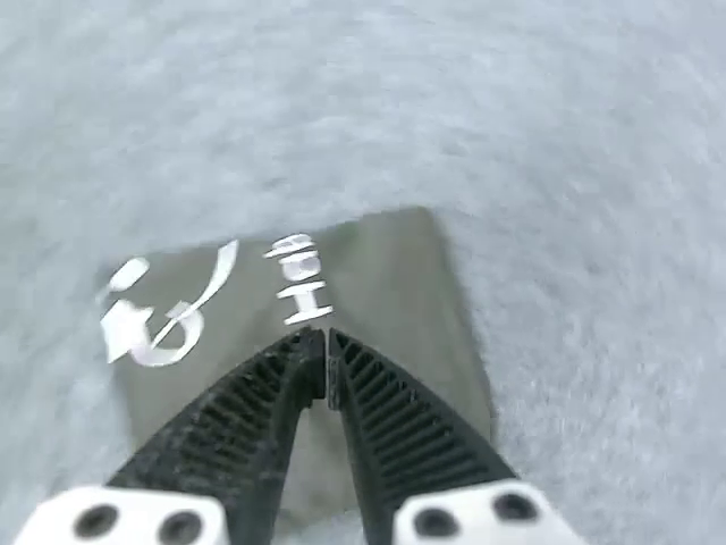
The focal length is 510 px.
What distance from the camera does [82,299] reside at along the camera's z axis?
0.258 m

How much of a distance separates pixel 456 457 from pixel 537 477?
0.776 ft

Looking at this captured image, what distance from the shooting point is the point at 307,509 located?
25.6 cm

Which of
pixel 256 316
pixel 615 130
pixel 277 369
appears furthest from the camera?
pixel 615 130

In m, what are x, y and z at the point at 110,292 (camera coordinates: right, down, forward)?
(-0.123, 0.013, 0.260)

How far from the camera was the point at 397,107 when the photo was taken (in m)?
0.299

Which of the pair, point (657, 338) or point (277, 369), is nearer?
point (277, 369)

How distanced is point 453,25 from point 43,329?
0.280 metres

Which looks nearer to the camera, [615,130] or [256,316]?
[256,316]

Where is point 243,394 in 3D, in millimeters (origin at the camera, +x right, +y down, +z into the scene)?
(-23, 26, 105)

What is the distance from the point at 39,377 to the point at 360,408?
0.704ft

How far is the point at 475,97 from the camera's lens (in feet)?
1.009

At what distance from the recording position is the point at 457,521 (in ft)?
0.240

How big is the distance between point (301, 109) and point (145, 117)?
3.24 inches

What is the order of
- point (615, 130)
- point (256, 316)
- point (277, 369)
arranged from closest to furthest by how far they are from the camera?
point (277, 369) < point (256, 316) < point (615, 130)

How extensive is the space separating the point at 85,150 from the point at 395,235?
0.548 ft

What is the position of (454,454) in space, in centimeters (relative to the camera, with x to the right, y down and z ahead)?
(1.7, 3.3, 9.0)

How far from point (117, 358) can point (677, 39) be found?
0.388 meters

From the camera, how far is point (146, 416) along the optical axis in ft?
0.835

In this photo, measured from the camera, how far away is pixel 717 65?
0.338 meters

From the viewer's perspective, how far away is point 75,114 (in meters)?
0.268

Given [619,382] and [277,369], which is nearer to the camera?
[277,369]

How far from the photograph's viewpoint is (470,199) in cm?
30.0
